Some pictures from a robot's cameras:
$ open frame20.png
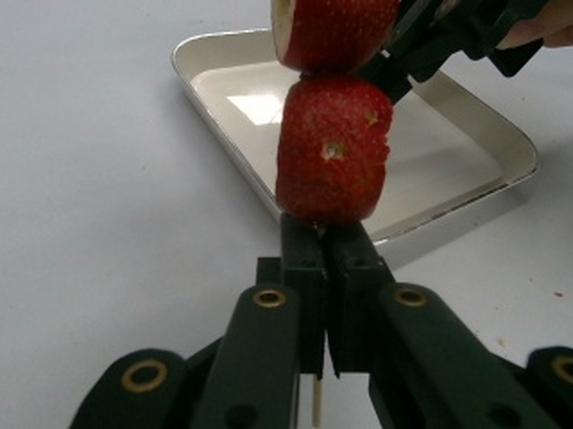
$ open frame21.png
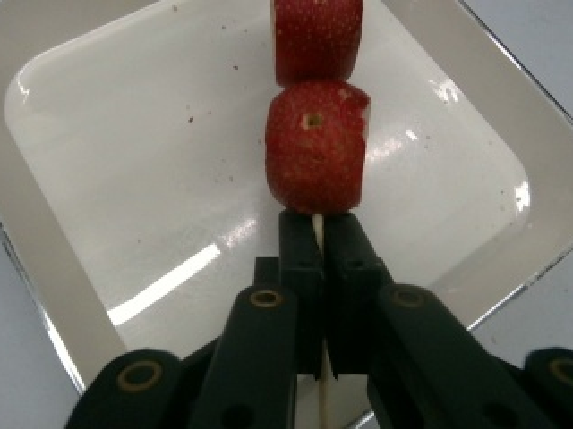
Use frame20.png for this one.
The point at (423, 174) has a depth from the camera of 19 cm.
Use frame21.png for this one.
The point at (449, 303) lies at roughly 11 cm from the camera.
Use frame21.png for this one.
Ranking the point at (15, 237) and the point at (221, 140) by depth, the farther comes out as the point at (221, 140).
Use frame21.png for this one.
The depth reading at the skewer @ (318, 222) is 9 cm.
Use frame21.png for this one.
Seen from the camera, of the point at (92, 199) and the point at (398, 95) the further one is the point at (398, 95).
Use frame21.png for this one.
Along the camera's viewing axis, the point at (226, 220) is 11 cm out.
